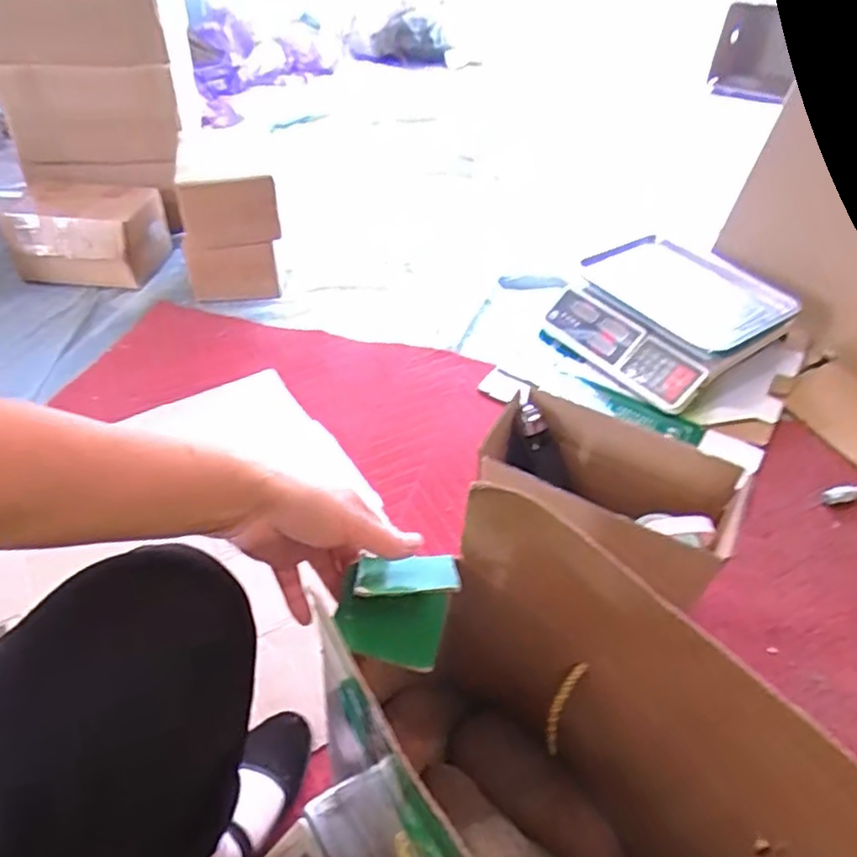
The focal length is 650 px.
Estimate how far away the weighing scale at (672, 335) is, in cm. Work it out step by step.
Edges: (584, 260), (740, 362)
Actual span ≈ 34.9 cm
Apparent span = √((740 − 584)² + (362 − 260)²) = 186 px
Depth = focal length × actual span / apparent span = 650 × 34.9 / 186 = 122.0 cm
